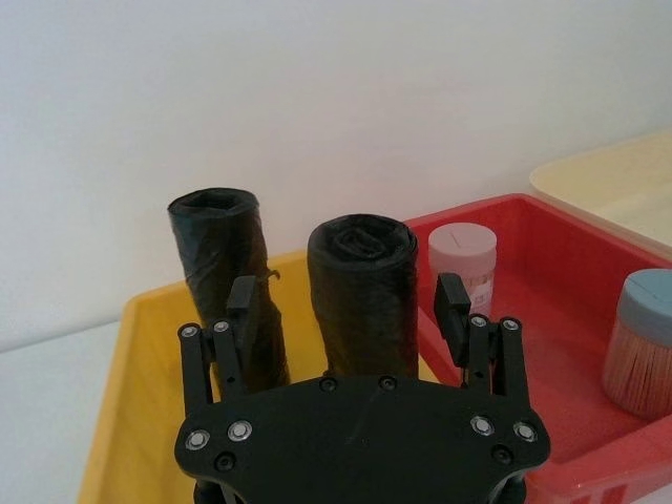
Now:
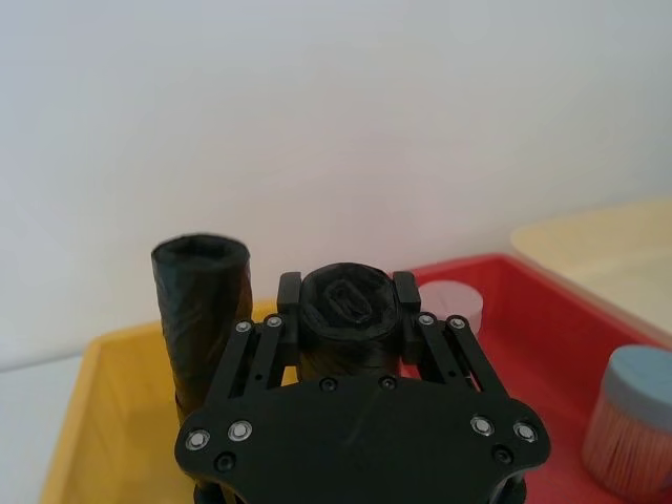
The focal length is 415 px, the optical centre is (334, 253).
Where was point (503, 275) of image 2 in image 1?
[521, 214]
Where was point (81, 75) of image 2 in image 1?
[85, 43]
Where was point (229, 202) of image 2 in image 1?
[241, 160]
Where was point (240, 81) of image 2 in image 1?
[241, 35]
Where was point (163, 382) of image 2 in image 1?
hidden
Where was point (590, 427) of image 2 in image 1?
[607, 353]
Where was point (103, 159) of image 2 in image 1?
[117, 126]
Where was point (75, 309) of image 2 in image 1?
[108, 274]
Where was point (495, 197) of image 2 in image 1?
[512, 137]
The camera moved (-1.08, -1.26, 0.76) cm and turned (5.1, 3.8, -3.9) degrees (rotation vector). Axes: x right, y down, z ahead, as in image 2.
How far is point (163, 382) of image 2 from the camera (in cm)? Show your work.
In image 1: hidden, so can't triangulate
Estimated depth: about 35.0 cm
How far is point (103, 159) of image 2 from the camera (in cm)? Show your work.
In image 1: (117, 126)
Lens distortion: small
Without the rotation = (117, 126) rotated by (-5.1, -3.8, 3.9) degrees = (95, 146)
Parallax in y = 146 - 159 = -13 px
Pixels from centre = 146 - 253 = -107 px
Depth = (focal length * move down - pixels from centre * move ahead) / parallax = (415 * (-1.26) - (-107) * 0.76) / (-13) = (-522.9 - (-81.32)) / (-13) = -441.58 / (-13) = 34.0 cm
